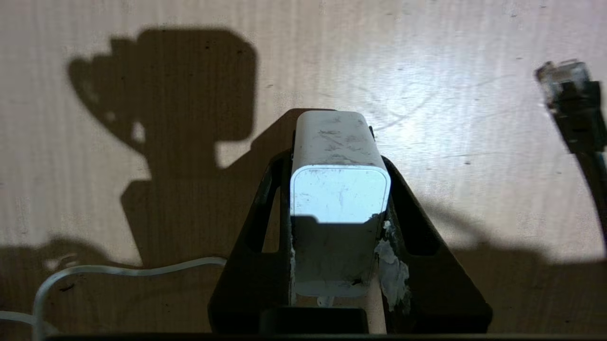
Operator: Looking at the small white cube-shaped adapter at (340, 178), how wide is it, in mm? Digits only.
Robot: 29
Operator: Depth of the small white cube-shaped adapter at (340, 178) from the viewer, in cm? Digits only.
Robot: 9.1
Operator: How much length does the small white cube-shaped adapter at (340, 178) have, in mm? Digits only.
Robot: 68
